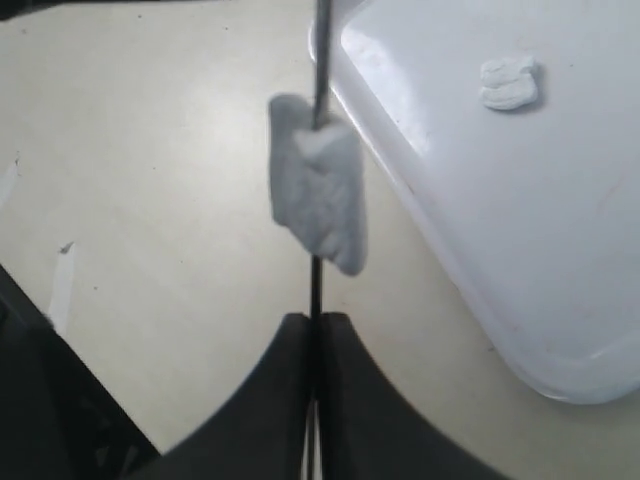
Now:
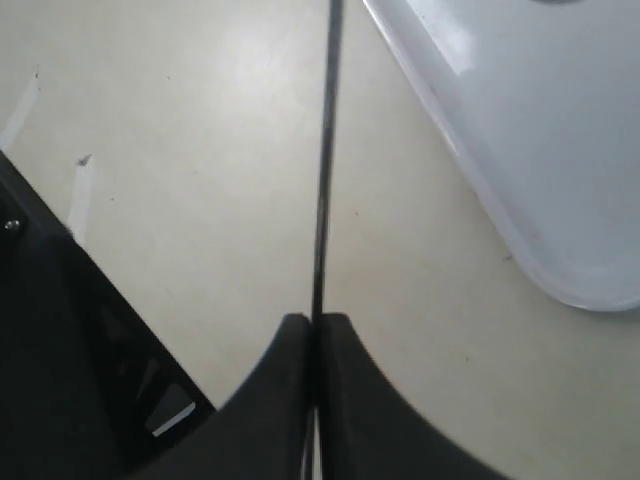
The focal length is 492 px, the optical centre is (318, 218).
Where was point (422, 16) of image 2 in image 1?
[396, 119]
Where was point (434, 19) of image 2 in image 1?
[408, 123]
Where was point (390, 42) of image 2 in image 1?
[368, 142]
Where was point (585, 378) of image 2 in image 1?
[572, 470]
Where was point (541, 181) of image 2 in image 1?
[517, 277]
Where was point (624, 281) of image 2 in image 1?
[601, 375]
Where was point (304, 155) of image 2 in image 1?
[290, 247]
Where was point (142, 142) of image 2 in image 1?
[126, 231]
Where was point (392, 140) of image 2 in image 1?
[375, 234]
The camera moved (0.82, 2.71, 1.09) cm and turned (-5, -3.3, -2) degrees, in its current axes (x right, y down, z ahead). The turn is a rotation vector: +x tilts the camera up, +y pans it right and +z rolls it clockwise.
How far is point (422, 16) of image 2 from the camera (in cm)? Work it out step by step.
Same point in image 1: (396, 119)
Lens distortion: small
With the camera's turn undone = (396, 119) rotated by (5, 3.3, 2) degrees = (432, 75)
Disparity in y = 75 − 16 = 59 px
Pixels from centre = 75 − 218 = -143 px
Depth = (focal length × move down − pixels from centre × move ahead) / disparity = (492 × 2.71 − (-143) × 1.09) / 59 = (1333.32 − (-155.87)) / 59 = 1489.19 / 59 = 25.2 cm
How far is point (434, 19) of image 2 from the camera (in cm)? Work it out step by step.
Same point in image 1: (408, 123)
Lens distortion: small
With the camera's turn undone = (408, 123) rotated by (5, 3.3, 2) degrees = (444, 80)
Disparity in y = 80 − 19 = 61 px
Pixels from centre = 80 − 218 = -138 px
Depth = (focal length × move down − pixels from centre × move ahead) / disparity = (492 × 2.71 − (-138) × 1.09) / 61 = (1333.32 − (-150.42)) / 61 = 1483.74 / 61 = 24.3 cm
